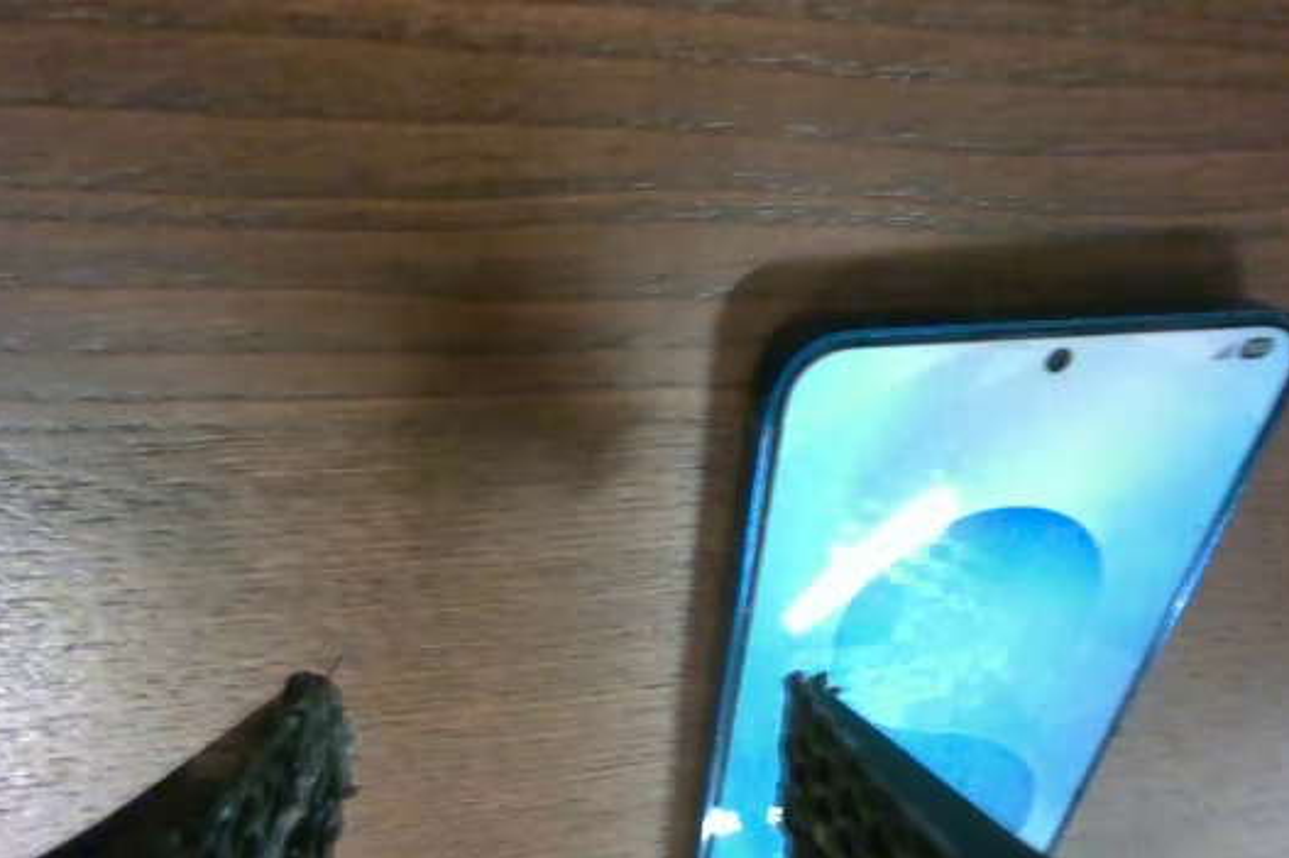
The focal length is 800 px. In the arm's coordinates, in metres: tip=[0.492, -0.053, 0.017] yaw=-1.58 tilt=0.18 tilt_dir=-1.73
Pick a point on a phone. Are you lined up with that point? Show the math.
Phone: pixel (1004, 463)
Going straight down, the gripper lands at: (543, 592)
Offset right in the image ≈ 0.063 m
Offset up in the image ≈ 0.021 m
Image right, in the arm's axes = (cos(yaw), sin(yaw)) = (cos(-1.58), sin(-1.58)) = (-0.009, -1.000)
Image up, in the arm's axes = (-sin(yaw), cos(yaw)) = (1.000, -0.009)
Move = offset right · image right + offset up · image up = 0.063 · (-0.009, -1.000) + 0.021 · (1.000, -0.009) = (0.020, -0.063) m
New position = tip + move = (0.492, -0.053) + (0.020, -0.063) = (0.512, -0.116) m
Length of the move = √(0.020² + (-0.063)²) = 0.066 m
Lined up (within 0.02 m)? 0.066 ≥ 0.02, so no
